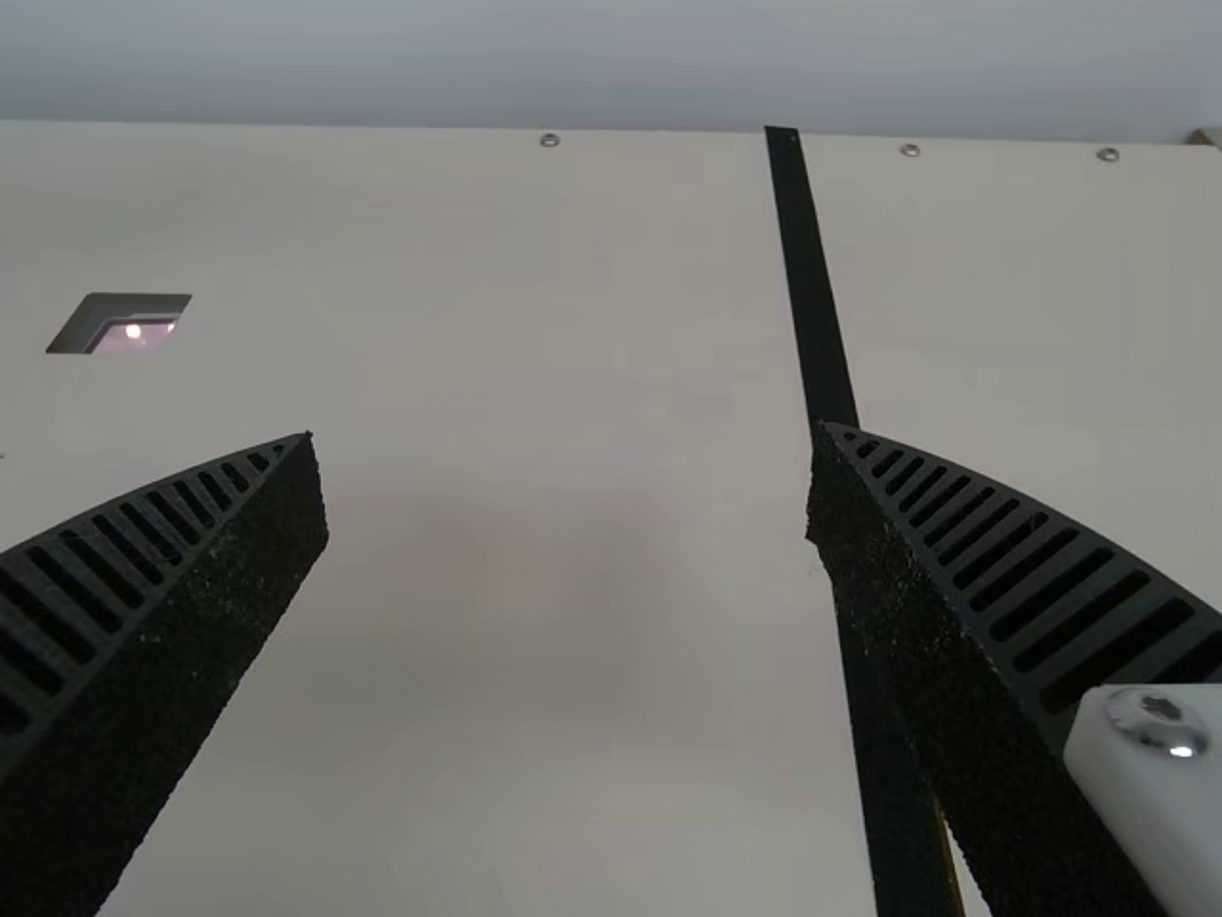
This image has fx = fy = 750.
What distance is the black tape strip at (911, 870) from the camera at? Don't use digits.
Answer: twenty-four centimetres
